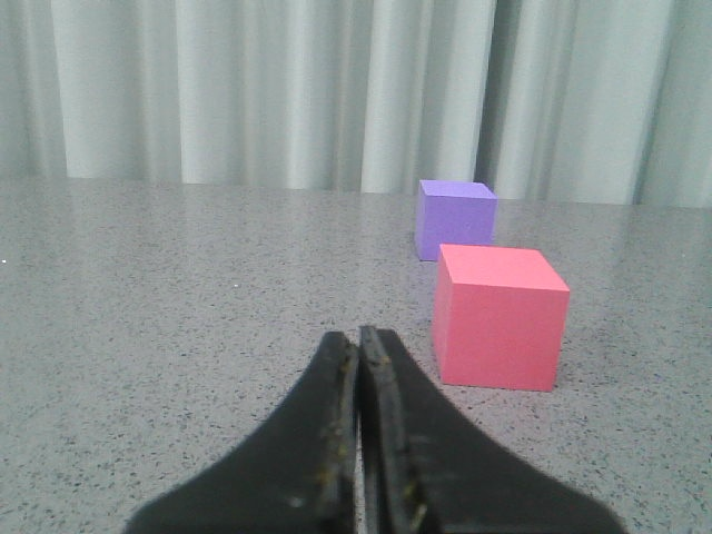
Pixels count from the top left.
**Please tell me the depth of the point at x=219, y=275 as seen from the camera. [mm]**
423

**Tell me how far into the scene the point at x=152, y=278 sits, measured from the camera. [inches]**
16.2

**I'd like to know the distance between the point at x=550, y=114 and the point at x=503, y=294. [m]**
0.512

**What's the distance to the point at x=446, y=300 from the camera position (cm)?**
29.6

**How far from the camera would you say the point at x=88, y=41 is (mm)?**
655

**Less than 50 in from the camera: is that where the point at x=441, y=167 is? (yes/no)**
Yes.

